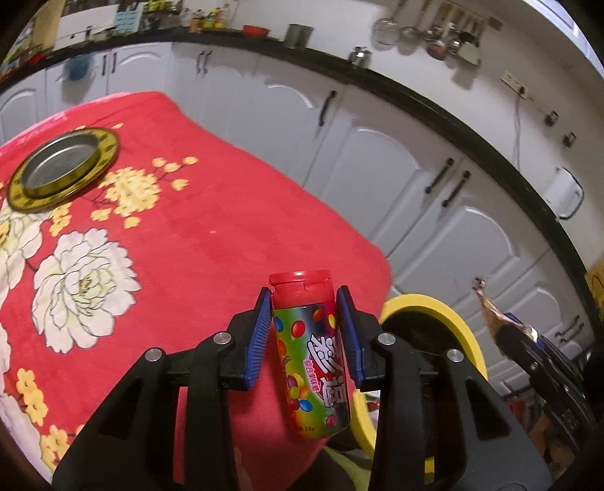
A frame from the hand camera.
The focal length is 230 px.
[INFO] more distant of the point at (223, 80) / the point at (163, 120): the point at (223, 80)
[INFO] depth order the point at (391, 128) vs the point at (377, 337) - farther: the point at (391, 128)
[INFO] depth order the point at (290, 152) vs the point at (254, 318) - farther: the point at (290, 152)
[INFO] camera range to the point at (227, 67): 772 millimetres
[INFO] d(the point at (290, 152), the point at (391, 128)): 381 millimetres
[INFO] real distance the point at (377, 337) to the point at (227, 67): 1111 millimetres
